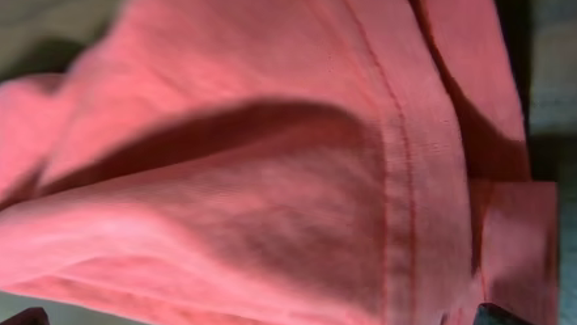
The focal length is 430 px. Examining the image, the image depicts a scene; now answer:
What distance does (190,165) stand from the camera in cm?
12.4

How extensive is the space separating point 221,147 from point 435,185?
0.061m

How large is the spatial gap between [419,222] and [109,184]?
10.1 cm

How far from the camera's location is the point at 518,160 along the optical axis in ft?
0.323

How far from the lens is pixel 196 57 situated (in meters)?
0.116

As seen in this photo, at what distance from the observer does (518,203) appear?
0.098m

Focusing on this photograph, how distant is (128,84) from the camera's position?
12.8 centimetres

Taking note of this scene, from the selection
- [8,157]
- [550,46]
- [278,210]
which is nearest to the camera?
[550,46]

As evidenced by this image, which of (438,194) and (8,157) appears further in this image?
(8,157)

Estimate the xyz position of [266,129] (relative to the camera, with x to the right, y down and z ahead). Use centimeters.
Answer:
(-0.6, -0.9, 11.9)

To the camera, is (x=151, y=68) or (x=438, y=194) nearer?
(x=438, y=194)

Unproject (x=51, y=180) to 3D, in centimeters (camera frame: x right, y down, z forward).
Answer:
(-9.8, 0.7, 16.8)

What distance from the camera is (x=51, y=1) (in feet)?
0.488

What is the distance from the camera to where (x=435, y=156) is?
0.100m

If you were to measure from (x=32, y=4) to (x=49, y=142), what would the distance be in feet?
0.169

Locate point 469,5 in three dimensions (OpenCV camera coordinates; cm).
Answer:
(3.5, -3.1, 8.8)

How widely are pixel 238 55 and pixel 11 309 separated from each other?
0.375 meters

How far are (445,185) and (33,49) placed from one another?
0.162 meters

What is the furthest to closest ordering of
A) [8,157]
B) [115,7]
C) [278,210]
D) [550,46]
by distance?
[8,157] > [115,7] > [278,210] > [550,46]

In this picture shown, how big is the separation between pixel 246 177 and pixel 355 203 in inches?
1.18

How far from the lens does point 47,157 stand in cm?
16.8

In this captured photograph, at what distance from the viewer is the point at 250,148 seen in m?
0.118

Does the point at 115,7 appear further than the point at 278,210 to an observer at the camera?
Yes
